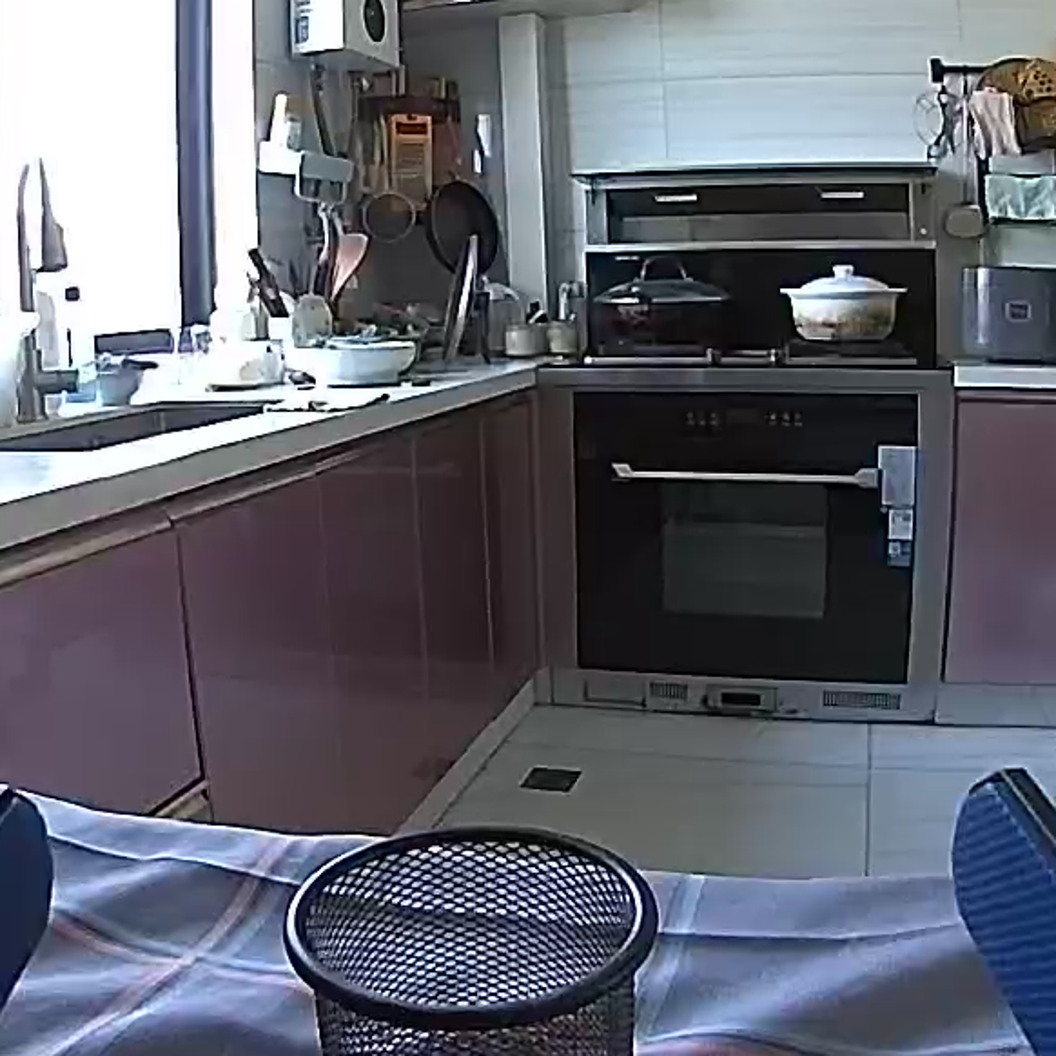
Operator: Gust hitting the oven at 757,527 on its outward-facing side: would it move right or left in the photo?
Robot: Left
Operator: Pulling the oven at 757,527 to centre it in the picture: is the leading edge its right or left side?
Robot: Left
